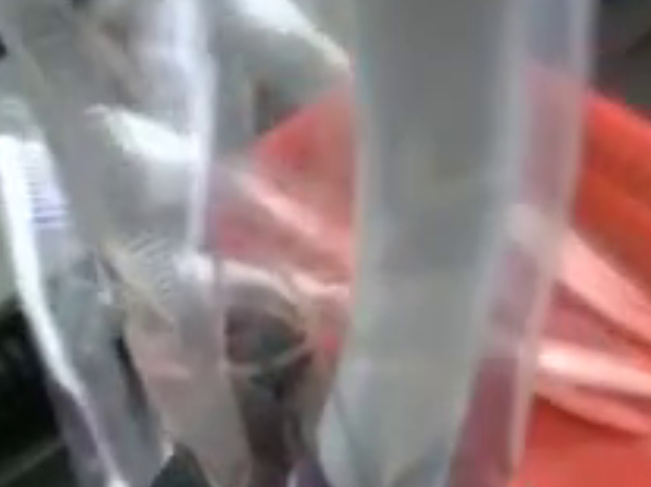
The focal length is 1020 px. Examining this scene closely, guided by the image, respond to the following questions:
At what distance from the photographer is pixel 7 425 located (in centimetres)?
30.1

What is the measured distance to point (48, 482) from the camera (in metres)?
0.306

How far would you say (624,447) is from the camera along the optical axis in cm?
30.4

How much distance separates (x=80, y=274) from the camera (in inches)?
10.91

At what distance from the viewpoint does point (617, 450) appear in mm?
304

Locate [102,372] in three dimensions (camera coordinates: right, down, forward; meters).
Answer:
(-0.061, 0.035, 0.270)

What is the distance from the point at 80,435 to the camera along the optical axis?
0.886 feet

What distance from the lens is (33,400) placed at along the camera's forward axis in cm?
30.1

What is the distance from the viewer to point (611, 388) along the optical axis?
29.7cm

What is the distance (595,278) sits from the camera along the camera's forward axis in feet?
1.017
